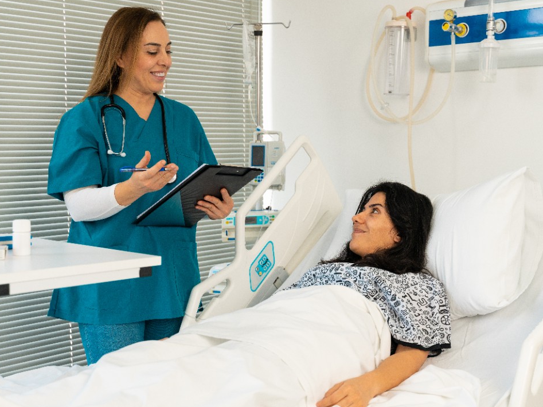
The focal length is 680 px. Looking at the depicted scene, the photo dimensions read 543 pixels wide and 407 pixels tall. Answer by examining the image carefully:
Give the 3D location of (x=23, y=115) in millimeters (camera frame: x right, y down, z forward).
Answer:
(-950, -337, 2610)

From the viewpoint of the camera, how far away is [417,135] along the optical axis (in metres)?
2.85

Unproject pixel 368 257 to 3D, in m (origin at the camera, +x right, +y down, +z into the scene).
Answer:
(0.29, 0.16, 2.05)

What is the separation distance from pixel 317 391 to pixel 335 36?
204 centimetres

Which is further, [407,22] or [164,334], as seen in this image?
[407,22]

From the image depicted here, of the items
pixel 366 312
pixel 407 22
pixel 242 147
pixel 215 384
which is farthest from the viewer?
pixel 242 147

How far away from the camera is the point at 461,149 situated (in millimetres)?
2724

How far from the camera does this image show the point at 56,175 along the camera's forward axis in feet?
6.83

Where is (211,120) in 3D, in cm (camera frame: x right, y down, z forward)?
(-29, -41, 333)

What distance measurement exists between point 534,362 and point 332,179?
182 cm

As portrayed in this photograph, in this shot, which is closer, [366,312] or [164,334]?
[366,312]

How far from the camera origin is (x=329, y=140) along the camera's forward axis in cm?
320

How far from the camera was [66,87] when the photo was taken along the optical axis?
2.76m

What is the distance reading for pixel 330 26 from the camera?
3.18m

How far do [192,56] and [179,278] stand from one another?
53.1 inches

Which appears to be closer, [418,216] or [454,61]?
[418,216]

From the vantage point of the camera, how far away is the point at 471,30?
8.49ft

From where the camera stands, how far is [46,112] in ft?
8.83

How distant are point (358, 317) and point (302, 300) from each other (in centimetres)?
15

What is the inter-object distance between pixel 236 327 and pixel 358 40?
1.80 m

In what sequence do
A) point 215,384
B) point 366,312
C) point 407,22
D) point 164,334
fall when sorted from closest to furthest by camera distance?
point 215,384 → point 366,312 → point 164,334 → point 407,22

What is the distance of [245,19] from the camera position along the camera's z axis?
3.39 meters

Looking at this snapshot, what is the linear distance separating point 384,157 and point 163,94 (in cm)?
104
